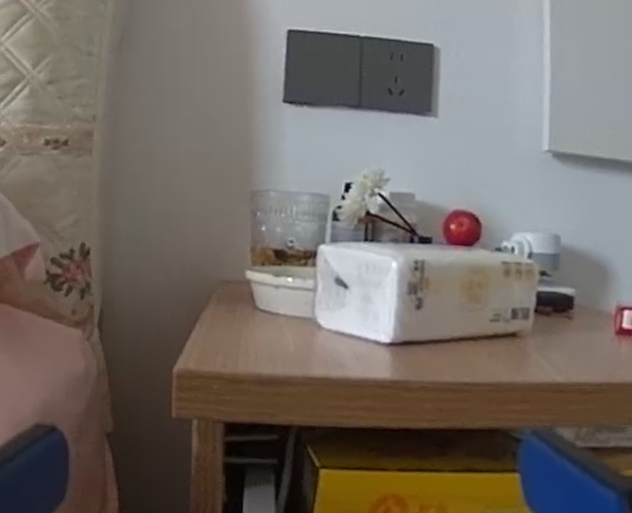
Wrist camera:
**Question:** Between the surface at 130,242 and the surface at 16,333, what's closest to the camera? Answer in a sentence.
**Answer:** Measured from the camera, the closer of the surface at 130,242 and the surface at 16,333 is the surface at 16,333.

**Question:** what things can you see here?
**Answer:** there's a wooden table with a white plastic-wrapped pack, a white bowl, a clear glass, white flowers and a round red object on it, plus a yellow box underneath, a floral curtain and a grey socket panel on the wall.

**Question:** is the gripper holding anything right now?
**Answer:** no, nothing

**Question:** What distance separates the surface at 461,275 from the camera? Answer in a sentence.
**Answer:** The estimated depth of the surface at 461,275 from the camera is 44.8 centimetres.

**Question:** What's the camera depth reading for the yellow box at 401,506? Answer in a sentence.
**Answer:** In this image, the depth of the yellow box at 401,506 is roughly 36.4 centimetres.

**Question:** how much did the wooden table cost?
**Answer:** can't tell from a photo

